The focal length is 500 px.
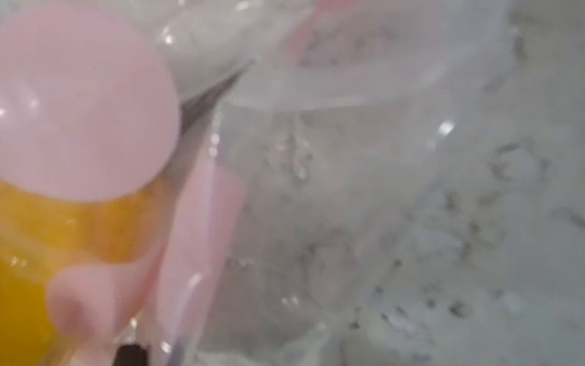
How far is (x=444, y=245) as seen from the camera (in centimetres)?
9.2

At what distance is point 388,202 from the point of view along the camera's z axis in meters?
0.093

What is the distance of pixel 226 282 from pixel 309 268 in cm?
1.8

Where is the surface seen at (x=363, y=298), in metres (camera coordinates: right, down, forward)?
(0.011, 0.018, 0.100)

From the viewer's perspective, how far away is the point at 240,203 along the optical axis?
0.331 ft

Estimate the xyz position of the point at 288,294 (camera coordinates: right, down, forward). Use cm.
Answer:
(-0.2, 1.9, 10.4)

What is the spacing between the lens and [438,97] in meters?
0.085

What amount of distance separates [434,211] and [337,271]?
2.0 cm

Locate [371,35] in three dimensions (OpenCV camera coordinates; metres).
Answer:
(0.012, -0.022, 0.085)

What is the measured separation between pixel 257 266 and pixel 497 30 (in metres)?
0.056

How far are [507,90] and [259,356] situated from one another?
0.065 metres

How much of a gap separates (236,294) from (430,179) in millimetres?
43

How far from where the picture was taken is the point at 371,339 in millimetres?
102

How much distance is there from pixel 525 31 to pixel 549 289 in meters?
0.035

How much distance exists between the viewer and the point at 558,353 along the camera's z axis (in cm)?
9.3

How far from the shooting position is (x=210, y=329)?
11.2cm

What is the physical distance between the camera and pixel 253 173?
0.098 metres

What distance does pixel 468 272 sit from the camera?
93mm
